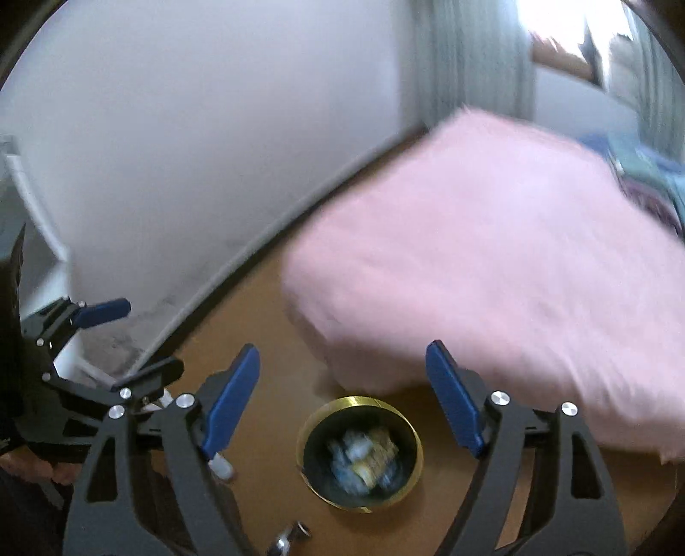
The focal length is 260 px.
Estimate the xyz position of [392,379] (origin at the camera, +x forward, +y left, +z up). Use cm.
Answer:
(47.7, -9.3, -18.8)

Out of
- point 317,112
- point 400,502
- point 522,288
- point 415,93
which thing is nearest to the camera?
point 522,288

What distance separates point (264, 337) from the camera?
939 millimetres

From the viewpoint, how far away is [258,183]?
40.84 inches

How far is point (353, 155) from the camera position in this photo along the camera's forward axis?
1.537 meters

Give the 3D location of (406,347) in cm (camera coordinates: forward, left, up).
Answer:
(39.9, -9.8, -10.4)

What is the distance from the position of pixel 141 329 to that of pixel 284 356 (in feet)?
1.878

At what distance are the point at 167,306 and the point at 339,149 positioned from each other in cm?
121.8

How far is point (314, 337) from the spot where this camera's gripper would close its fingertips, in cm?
43.3

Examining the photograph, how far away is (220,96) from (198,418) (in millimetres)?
1033

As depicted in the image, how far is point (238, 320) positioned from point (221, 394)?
1014 millimetres

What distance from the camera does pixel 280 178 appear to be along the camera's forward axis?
1.134 m

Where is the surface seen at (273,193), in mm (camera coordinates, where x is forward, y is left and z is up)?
(1132, 324, 404)

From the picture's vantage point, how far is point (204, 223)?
2.904 ft

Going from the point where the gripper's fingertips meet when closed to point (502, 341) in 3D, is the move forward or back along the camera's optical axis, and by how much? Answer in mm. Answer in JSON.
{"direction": "forward", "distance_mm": 217}

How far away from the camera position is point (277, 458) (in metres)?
0.632

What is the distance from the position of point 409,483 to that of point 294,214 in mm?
1235

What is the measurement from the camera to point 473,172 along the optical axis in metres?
0.754

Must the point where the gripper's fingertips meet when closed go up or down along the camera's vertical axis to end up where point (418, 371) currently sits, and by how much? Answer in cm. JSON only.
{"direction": "down", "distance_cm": 11.7}

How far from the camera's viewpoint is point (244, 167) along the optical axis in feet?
3.094

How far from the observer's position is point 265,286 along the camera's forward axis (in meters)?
1.119

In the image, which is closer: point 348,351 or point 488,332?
point 488,332

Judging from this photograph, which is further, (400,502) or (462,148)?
(462,148)

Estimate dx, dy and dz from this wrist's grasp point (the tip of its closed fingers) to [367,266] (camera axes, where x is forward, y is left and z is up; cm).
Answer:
(38.4, -4.4, 6.5)

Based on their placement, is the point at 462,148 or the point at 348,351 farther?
the point at 462,148

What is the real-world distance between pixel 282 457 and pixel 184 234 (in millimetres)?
825

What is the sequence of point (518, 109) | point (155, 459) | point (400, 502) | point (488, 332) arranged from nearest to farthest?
1. point (488, 332)
2. point (400, 502)
3. point (155, 459)
4. point (518, 109)
